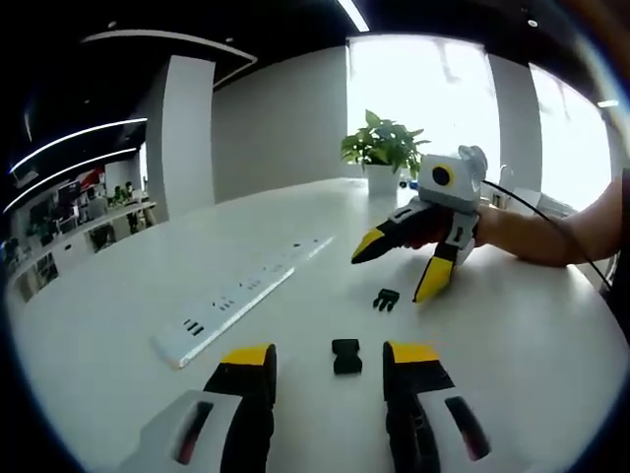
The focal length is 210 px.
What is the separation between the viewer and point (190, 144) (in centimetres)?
180.7

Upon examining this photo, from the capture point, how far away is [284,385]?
11.5 centimetres

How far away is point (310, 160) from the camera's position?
7.789ft

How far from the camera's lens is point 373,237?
0.759ft

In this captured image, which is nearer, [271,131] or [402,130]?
[402,130]

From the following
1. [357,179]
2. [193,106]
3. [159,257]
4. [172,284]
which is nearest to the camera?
[172,284]

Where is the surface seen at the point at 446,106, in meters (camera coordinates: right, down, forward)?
(1.299, -1.501, 1.562)

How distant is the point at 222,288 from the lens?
0.222 meters

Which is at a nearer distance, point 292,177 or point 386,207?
point 386,207

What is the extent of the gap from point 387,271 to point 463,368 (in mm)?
156

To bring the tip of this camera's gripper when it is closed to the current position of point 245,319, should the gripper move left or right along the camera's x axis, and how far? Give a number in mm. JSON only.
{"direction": "left", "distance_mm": 71}

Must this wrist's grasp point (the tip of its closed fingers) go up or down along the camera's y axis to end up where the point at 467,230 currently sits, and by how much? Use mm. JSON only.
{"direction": "up", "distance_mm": 70}

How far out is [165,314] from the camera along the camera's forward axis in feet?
0.552

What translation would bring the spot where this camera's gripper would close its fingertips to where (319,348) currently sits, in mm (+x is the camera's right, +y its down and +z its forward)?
(-1, 27, 23)

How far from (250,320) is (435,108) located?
8.099 feet

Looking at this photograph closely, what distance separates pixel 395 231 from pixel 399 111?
2.284 meters

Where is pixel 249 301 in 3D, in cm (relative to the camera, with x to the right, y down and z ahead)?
(-7.8, 5.5, 20.2)

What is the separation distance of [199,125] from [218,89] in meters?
1.382

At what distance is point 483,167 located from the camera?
17.7cm

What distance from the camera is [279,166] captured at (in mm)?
2563

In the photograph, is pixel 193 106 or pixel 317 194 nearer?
pixel 317 194

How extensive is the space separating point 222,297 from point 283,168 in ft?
8.596

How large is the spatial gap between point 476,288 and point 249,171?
3093mm

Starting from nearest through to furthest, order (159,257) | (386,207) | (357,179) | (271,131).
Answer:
1. (159,257)
2. (386,207)
3. (357,179)
4. (271,131)

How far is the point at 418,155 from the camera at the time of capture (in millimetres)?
755

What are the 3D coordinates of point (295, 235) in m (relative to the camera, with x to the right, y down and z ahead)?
(-0.053, -0.024, 0.385)

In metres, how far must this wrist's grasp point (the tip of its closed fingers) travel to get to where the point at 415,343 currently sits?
0.083
